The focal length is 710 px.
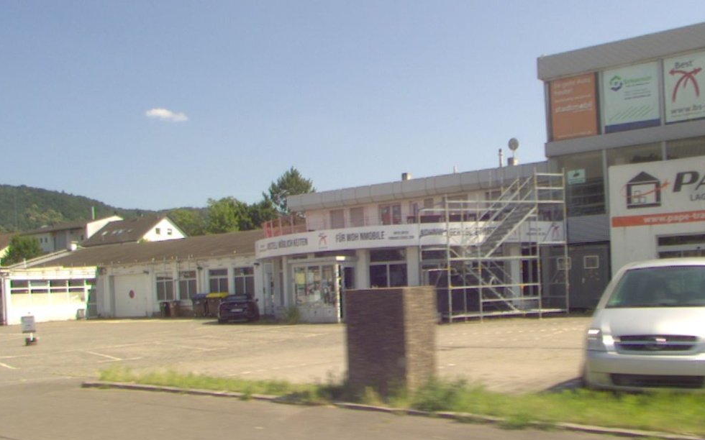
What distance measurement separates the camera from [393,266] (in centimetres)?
3027

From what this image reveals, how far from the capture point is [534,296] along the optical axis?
3087 centimetres

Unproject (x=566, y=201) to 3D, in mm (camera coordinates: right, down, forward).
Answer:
(10079, -811, 33135)

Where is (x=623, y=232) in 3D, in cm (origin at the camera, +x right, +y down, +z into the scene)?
(1099, 49, 2832)

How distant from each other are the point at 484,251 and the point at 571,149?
25.0 feet

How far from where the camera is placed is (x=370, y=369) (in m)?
7.56

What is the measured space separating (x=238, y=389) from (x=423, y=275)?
65.2 feet

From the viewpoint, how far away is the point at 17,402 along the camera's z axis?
8.66 meters

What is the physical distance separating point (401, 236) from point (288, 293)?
7.23 m

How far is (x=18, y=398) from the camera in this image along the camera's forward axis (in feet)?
29.5

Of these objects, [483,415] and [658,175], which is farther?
[658,175]

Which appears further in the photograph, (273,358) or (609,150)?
(609,150)

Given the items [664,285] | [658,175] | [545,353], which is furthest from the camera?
[658,175]

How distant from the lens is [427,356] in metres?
7.65

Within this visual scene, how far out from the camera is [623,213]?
28.4 metres

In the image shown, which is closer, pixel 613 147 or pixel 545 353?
pixel 545 353

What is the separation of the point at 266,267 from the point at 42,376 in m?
28.3

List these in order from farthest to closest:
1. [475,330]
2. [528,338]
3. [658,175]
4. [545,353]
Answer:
[658,175] → [475,330] → [528,338] → [545,353]

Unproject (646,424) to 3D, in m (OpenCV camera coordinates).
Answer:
(2.50, 1.67, 5.78)

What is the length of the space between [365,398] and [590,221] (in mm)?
25283

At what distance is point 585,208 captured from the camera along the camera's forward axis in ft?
111

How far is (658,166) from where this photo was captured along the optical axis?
27.9m

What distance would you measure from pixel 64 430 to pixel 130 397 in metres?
1.35
